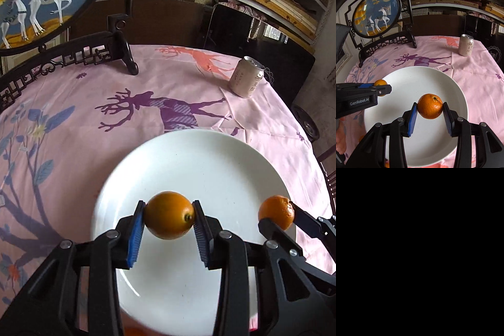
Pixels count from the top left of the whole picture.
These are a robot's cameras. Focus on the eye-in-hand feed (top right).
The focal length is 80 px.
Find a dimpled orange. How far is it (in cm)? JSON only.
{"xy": [430, 106], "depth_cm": 10.3}
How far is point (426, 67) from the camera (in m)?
0.23
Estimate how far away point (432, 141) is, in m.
0.14
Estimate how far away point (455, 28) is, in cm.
78.6
